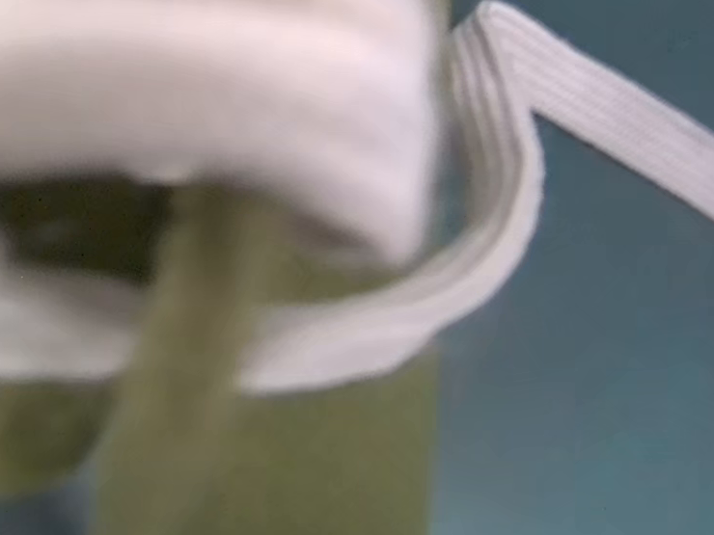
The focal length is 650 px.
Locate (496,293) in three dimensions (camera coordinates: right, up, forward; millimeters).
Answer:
(25, -4, 143)

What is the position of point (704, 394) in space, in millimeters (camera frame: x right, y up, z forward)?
(66, -22, 166)

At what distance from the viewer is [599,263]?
149 millimetres

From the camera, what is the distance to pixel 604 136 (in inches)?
5.55

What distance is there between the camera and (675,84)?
146mm

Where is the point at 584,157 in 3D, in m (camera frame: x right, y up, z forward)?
(0.041, 0.021, 0.142)

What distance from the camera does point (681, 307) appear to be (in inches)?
6.24

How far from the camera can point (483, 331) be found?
143 mm

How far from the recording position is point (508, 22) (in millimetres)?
127

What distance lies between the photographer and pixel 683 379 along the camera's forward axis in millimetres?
163

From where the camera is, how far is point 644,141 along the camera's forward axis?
14.5 cm

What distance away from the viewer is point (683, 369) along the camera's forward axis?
0.162 metres

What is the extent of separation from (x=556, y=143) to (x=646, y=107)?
0.018 meters
